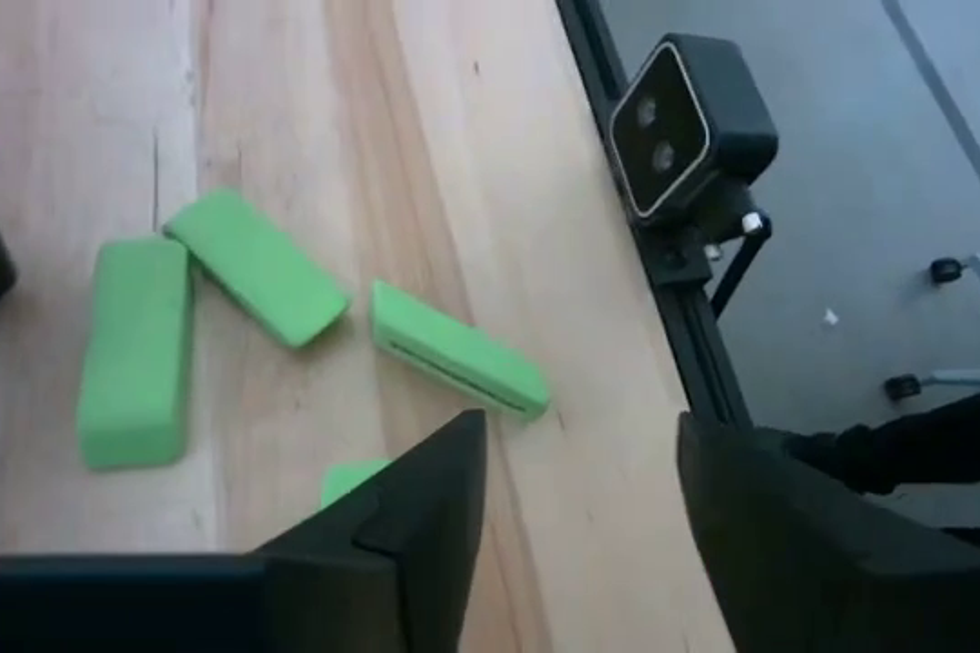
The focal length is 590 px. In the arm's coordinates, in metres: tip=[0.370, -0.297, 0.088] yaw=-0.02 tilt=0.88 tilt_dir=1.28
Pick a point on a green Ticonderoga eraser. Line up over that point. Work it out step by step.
Green Ticonderoga eraser: pixel (253, 256)
Spot straight below the gripper: (493, 504)
Gap right in the image ≈ -0.074 m
Gap up in the image ≈ 0.062 m
Image right, in the arm's axes = (cos(yaw), sin(yaw)) = (cos(-0.02), sin(-0.02)) = (1.000, -0.020)
Image up, in the arm's axes = (-sin(yaw), cos(yaw)) = (0.020, 1.000)
Move = gap right · image right + gap up · image up = -0.074 · (1.000, -0.020) + 0.062 · (0.020, 1.000) = (-0.073, 0.063) m
Target = tip + move = (0.370, -0.297) + (-0.073, 0.063) = (0.297, -0.234) m
Length of the move = √((-0.073)² + 0.063²) = 0.096 m
Lined up before the move (within 0.02 m)? 0.096 ≥ 0.02, so no
